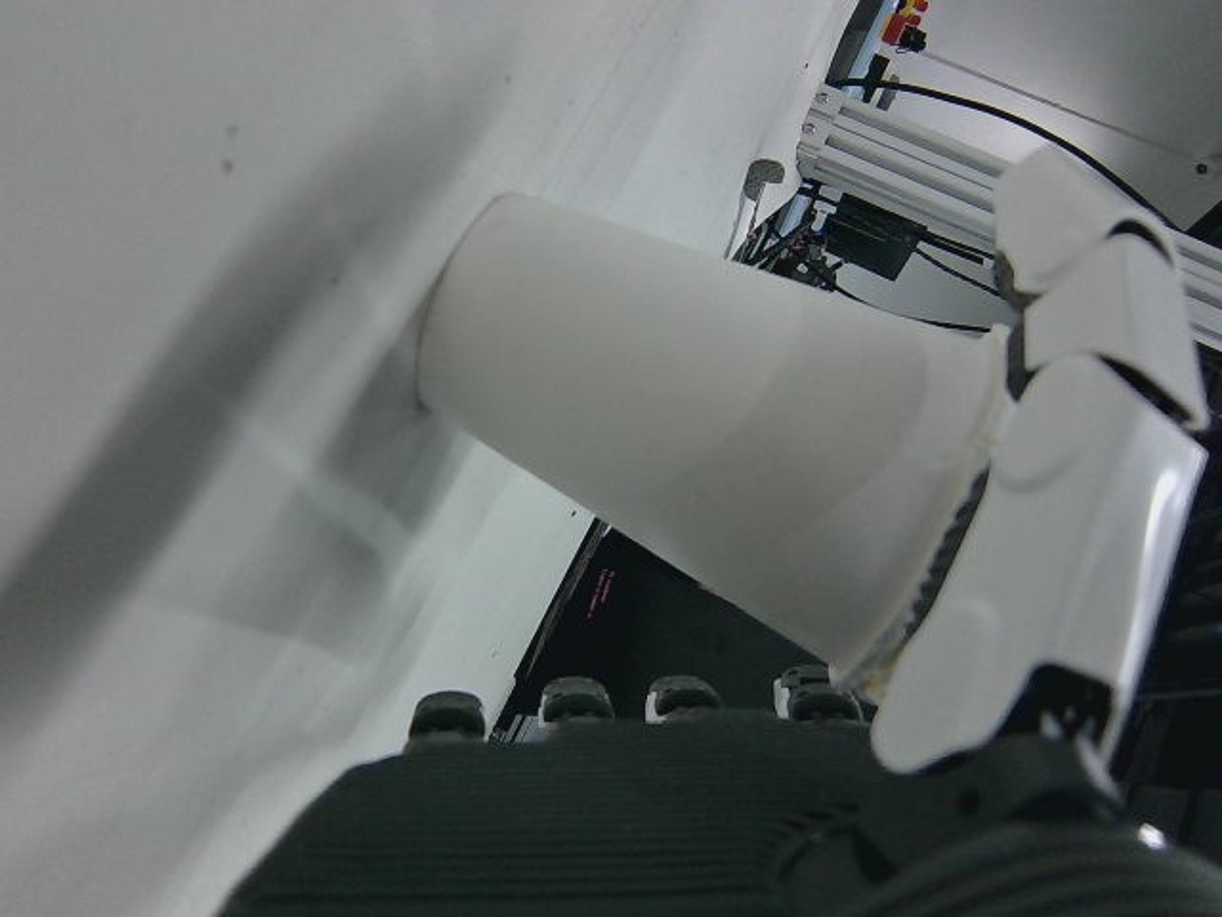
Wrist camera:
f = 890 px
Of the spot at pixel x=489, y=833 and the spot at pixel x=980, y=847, the spot at pixel x=980, y=847 is higher.
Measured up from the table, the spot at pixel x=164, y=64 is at 0.0cm.
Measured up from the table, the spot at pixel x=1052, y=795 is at 10.0cm.
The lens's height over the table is 6.6cm.
